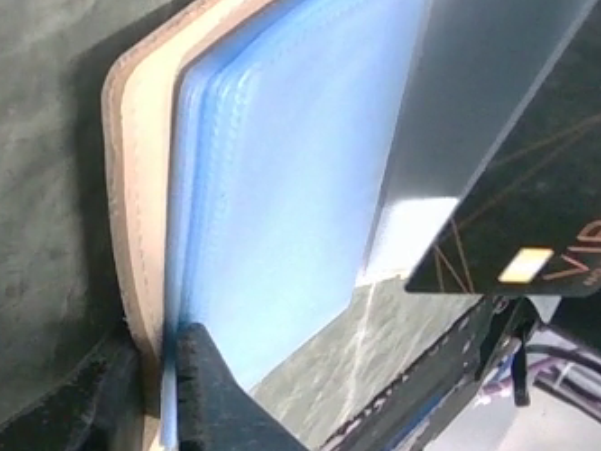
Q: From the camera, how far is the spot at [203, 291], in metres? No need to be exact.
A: 0.13 metres
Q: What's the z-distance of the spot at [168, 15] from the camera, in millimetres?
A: 114 millimetres
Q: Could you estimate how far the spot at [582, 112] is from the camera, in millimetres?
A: 157 millimetres
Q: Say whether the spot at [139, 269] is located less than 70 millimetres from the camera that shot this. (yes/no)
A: no
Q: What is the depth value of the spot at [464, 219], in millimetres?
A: 173 millimetres
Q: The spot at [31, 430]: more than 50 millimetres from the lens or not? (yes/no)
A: yes
